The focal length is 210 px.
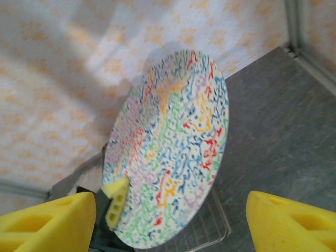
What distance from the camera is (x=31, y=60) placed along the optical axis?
20.07 inches

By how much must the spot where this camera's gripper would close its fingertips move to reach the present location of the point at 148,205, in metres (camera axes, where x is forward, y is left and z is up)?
(0.143, 0.026, -0.059)

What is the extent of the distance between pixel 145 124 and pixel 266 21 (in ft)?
1.69

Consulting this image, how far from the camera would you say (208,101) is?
8.32 inches

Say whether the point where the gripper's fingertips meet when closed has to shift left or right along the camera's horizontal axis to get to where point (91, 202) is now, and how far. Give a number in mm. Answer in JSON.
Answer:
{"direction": "left", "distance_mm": 35}

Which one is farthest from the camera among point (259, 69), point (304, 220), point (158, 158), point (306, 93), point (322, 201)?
point (259, 69)

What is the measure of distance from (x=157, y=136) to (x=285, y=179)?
37.5 cm

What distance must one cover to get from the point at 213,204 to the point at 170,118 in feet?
1.23

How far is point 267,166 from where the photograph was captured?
51.3cm

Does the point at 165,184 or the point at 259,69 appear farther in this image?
the point at 259,69

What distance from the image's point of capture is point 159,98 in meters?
0.30

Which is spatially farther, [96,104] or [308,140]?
[96,104]

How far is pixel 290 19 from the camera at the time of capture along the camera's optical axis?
22.65 inches

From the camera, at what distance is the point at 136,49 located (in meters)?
0.56

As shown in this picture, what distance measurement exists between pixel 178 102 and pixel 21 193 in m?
0.97

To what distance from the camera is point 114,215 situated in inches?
10.39

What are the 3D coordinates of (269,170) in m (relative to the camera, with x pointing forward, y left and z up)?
(0.505, -0.247, -0.115)

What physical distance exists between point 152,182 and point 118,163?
106mm

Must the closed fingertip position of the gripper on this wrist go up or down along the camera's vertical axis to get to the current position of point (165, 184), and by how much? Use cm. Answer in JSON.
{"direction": "down", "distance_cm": 3.1}

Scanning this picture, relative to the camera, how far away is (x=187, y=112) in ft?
0.76

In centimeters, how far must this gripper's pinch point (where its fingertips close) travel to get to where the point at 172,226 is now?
11.7

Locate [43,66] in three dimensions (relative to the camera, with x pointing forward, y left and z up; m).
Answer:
(0.528, 0.328, 0.152)

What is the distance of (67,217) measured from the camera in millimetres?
69

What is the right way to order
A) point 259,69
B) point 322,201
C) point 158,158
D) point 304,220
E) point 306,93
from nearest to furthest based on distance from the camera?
point 304,220
point 158,158
point 322,201
point 306,93
point 259,69

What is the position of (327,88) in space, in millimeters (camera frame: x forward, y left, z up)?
(522, -405, 91)

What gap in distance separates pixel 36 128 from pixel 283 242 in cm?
78.2

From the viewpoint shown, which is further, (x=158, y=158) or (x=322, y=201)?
(x=322, y=201)
